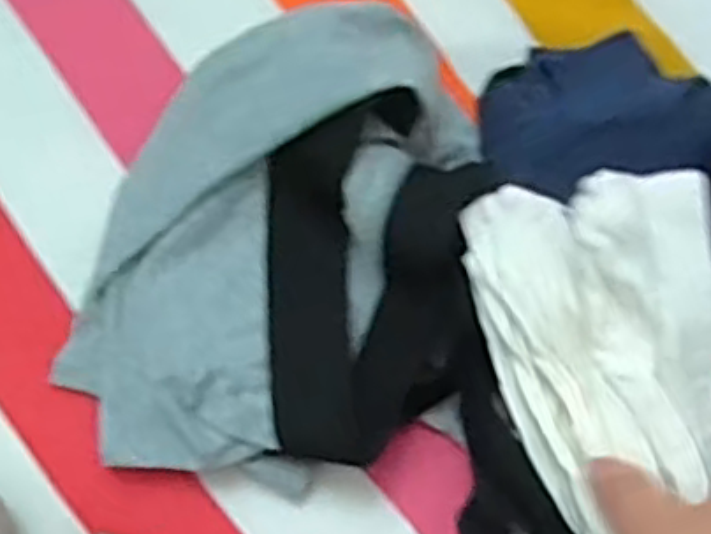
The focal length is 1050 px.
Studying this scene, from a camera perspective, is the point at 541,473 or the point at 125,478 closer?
the point at 541,473

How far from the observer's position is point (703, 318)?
1.268ft

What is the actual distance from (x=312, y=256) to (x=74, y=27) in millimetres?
184

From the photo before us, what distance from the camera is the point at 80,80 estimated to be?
0.506m

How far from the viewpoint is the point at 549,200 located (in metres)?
0.416

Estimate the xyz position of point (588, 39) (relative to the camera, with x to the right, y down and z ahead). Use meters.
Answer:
(0.110, -0.107, 0.495)

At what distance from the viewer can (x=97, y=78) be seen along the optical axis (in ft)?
1.657

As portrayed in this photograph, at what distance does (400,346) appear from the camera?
0.423 m

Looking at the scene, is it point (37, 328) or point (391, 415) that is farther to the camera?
point (37, 328)

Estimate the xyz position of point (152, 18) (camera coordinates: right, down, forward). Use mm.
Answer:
(-97, -119, 514)

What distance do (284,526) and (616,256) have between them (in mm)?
175

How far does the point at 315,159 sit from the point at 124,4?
158 mm

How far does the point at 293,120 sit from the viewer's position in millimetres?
415

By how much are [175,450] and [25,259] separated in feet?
0.395

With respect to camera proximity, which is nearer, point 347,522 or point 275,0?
point 347,522

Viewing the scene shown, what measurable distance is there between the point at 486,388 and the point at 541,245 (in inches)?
2.39

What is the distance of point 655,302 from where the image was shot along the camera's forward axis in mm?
385

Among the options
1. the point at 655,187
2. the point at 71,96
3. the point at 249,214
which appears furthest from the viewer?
the point at 71,96

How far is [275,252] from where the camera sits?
16.83 inches

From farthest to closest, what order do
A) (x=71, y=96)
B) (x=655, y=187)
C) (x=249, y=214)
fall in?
1. (x=71, y=96)
2. (x=249, y=214)
3. (x=655, y=187)

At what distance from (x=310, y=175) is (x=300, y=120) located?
23 millimetres

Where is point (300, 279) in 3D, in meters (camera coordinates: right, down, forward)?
(-0.022, 0.005, 0.424)

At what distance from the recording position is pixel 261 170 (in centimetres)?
43.0
